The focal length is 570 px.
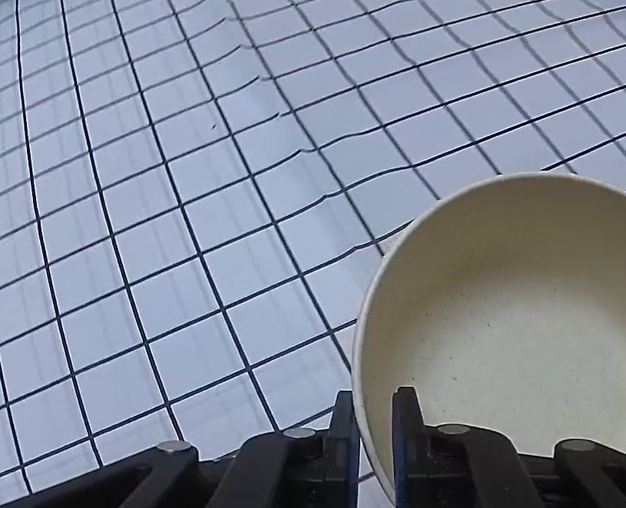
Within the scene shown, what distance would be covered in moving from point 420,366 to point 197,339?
0.552ft

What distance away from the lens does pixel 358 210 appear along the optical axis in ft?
1.106

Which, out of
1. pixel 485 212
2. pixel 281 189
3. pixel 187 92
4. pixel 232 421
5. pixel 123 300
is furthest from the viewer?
pixel 187 92

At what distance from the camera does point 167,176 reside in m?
0.361

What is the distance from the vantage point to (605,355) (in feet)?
0.537

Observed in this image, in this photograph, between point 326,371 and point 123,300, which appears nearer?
point 326,371

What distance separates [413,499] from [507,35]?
15.80 inches

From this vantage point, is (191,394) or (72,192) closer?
(191,394)

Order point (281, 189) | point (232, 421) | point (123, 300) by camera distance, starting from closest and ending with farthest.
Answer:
point (232, 421) → point (123, 300) → point (281, 189)

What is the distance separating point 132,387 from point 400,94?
0.256 meters

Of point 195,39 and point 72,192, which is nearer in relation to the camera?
point 72,192

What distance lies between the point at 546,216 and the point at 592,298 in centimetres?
3.3

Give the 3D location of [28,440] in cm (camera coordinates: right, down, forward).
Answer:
(-16.1, 10.1, 28.1)

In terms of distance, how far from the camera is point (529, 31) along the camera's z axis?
1.344ft

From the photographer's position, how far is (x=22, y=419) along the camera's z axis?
288mm

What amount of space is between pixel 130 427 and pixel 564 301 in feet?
0.732

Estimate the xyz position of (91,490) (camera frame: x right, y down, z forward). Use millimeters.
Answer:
(-35, 36, 78)

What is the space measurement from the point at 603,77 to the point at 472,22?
112mm

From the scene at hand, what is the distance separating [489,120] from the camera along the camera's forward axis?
1.205 feet

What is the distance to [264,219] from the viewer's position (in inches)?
13.37

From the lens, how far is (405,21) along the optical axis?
1.382ft

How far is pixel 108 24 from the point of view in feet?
1.468

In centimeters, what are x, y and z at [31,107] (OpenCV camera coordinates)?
(-22.4, -11.5, 40.7)
